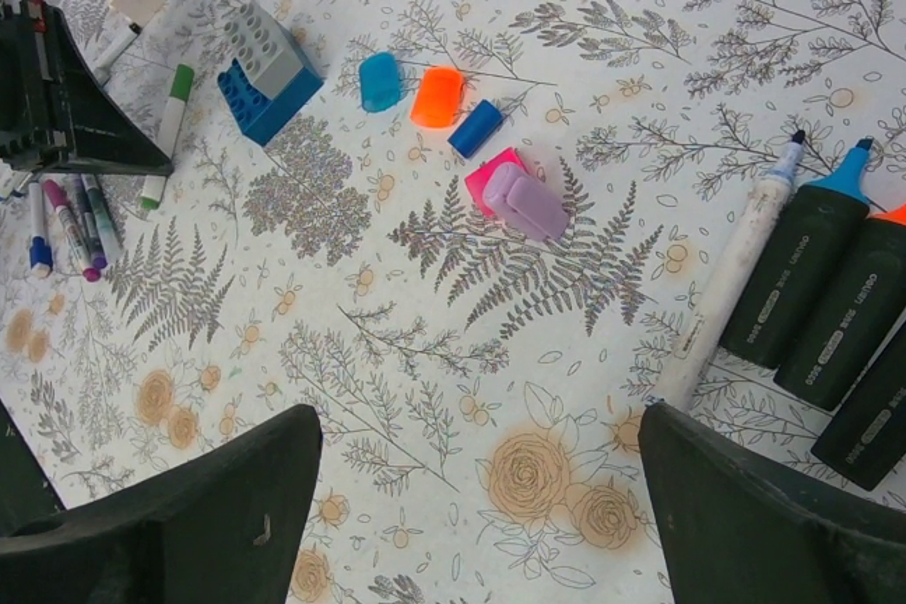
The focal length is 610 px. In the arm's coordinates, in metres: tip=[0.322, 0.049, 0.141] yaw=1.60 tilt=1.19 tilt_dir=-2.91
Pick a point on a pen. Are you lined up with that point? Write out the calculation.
Pen: pixel (771, 192)
Going straight down, the gripper lands at: (623, 456)
Error right in the image ≈ 0.073 m
Error up in the image ≈ 0.104 m
Image right, in the arm's axes = (cos(yaw), sin(yaw)) = (cos(1.60), sin(1.60)) = (-0.029, 1.000)
Image up, in the arm's axes = (-sin(yaw), cos(yaw)) = (-1.000, -0.029)
Move = error right × image right + error up × image up = 0.073 × (-0.029, 1.000) + 0.104 × (-1.000, -0.029) = (-0.106, 0.070) m
New position = tip + move = (0.322, 0.049) + (-0.106, 0.070) = (0.216, 0.119) m
Length of the move = √((-0.106)² + 0.070²) = 0.127 m
Lined up (within 0.02 m)? 0.127 ≥ 0.02, so no
